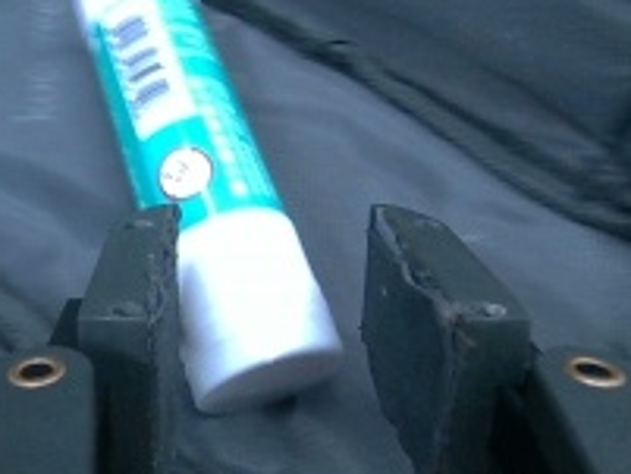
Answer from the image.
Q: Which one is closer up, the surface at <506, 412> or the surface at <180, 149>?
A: The surface at <506, 412>
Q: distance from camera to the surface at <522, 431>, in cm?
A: 7.1 cm
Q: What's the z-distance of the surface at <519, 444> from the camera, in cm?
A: 7.2 cm
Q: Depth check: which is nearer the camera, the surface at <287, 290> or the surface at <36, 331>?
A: The surface at <287, 290>
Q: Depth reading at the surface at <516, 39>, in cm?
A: 13.4 cm
